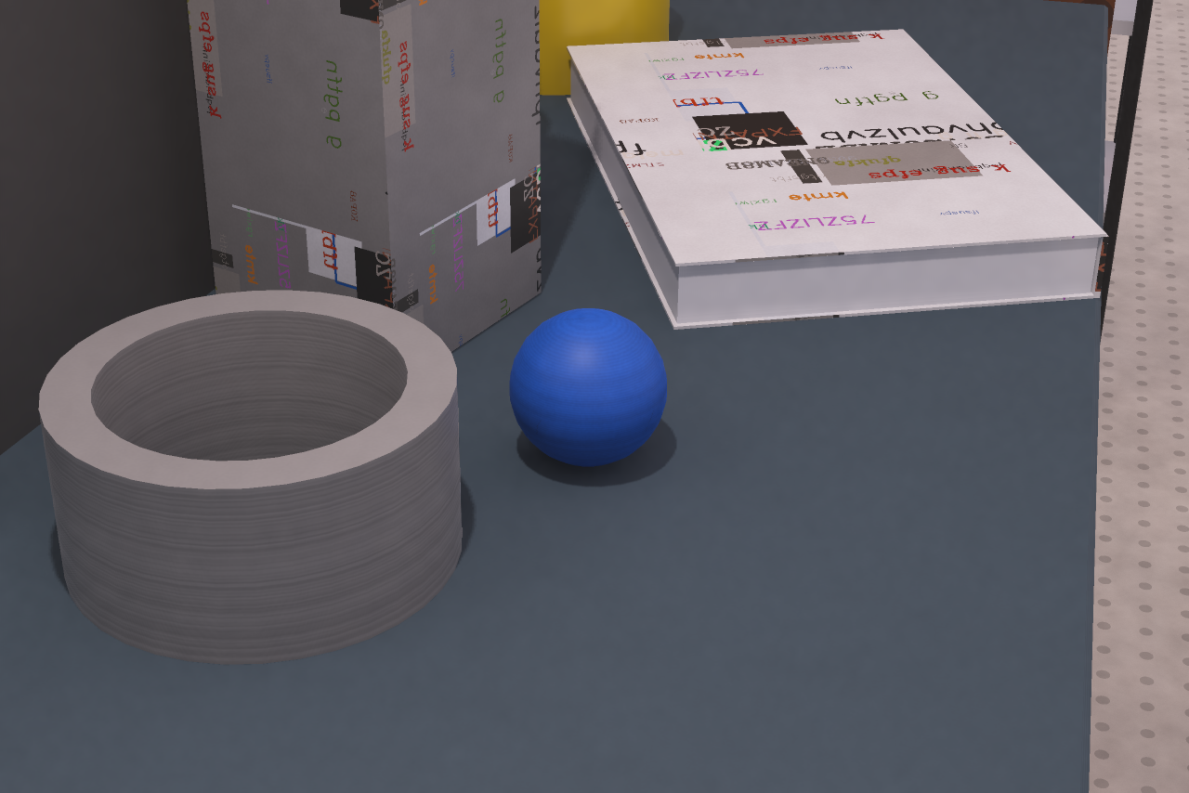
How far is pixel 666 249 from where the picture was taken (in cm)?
60.3

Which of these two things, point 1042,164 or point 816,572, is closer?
point 816,572

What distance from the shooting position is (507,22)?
557 millimetres

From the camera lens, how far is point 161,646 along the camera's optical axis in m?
0.45

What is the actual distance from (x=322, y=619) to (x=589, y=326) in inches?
4.37

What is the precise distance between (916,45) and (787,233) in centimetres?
19.5

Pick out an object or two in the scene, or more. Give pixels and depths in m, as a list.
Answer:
- book (821, 181): 0.641 m
- ball (588, 387): 0.496 m

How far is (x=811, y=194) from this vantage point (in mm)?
631

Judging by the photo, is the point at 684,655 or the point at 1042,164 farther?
the point at 1042,164

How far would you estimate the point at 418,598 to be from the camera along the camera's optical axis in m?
0.46

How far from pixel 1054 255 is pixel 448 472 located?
242 mm

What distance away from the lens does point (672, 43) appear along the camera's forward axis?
2.508ft

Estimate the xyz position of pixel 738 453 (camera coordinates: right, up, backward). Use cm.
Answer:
(4.0, -1.6, -52.9)

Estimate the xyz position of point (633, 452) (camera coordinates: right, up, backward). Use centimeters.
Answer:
(1.0, -1.5, -51.8)

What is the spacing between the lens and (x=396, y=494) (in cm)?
44.1

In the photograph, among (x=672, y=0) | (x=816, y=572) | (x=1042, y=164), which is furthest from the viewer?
(x=672, y=0)

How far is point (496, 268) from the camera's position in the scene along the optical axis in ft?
1.93

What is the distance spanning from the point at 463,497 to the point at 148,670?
102mm
